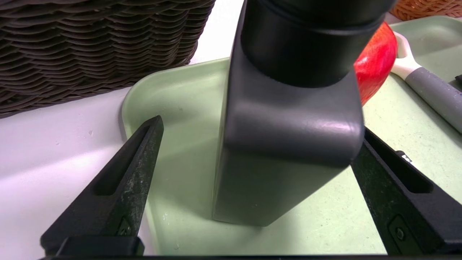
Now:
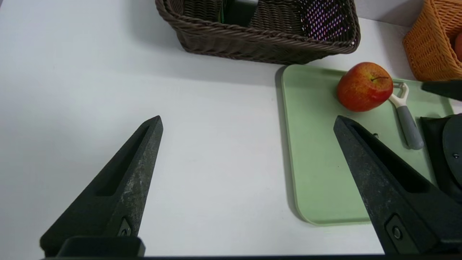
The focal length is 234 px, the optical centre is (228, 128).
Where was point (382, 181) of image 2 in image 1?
on the gripper
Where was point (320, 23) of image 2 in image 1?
out of view
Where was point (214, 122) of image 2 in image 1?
out of view
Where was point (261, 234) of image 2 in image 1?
out of view
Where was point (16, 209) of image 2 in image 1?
out of view
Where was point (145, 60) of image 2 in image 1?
out of view
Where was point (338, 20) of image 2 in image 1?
out of view
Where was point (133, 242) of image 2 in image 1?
on the gripper
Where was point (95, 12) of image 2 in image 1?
out of view
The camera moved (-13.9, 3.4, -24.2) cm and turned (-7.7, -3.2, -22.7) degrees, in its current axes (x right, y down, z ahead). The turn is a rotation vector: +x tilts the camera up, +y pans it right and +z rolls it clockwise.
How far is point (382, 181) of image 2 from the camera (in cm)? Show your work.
In image 1: it moves with the camera, so can't triangulate
Estimated depth ≈ 8.5 cm
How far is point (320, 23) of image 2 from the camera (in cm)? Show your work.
In image 1: out of view, so can't triangulate
Estimated depth ≈ 41.1 cm
